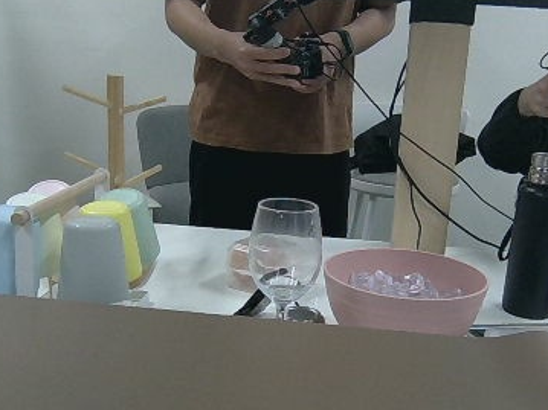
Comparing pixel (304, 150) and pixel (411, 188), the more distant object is pixel (304, 150).
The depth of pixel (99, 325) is 63.0 cm.
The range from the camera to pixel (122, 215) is 80.9 cm.
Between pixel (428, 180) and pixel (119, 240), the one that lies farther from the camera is pixel (428, 180).
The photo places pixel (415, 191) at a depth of 120.1 cm.
